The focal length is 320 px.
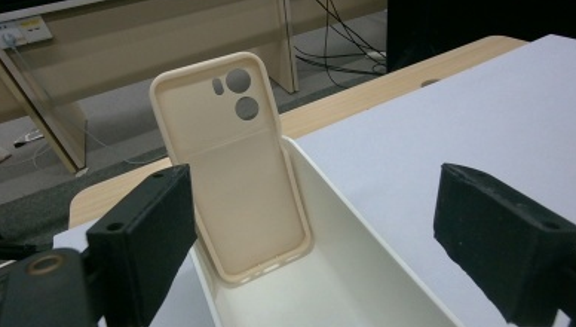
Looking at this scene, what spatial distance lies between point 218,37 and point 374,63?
1025 mm

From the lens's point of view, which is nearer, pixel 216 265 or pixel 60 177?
pixel 216 265

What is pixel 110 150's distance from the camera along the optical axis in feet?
5.442

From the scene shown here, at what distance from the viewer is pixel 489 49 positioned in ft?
1.923

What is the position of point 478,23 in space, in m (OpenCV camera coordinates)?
(0.769, -0.566, 1.279)

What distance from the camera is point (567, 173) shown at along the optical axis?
0.313m

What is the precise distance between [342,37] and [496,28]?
1210mm

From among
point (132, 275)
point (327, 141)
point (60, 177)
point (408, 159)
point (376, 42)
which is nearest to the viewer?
point (132, 275)

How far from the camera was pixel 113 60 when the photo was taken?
1.373 metres

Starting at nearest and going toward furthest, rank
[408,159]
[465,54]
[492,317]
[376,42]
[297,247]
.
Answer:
[492,317] → [297,247] → [408,159] → [465,54] → [376,42]

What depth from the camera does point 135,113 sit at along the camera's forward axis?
195.8cm

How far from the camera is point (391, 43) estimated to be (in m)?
1.470

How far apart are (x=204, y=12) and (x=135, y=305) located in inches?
63.63

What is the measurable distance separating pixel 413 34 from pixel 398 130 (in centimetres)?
126.8

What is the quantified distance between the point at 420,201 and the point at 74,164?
164.9 centimetres

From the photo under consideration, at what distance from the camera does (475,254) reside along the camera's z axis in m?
0.070

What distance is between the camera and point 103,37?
4.294 feet

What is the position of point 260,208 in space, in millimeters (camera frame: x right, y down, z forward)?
(-22, 36, 258)

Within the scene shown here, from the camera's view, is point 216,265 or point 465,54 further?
point 465,54

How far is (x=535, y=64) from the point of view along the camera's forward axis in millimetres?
481

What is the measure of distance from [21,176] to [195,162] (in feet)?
5.876

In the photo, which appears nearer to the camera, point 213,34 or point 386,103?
point 386,103

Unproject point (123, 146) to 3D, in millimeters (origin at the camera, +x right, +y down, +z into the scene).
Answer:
(-864, -90, 1684)
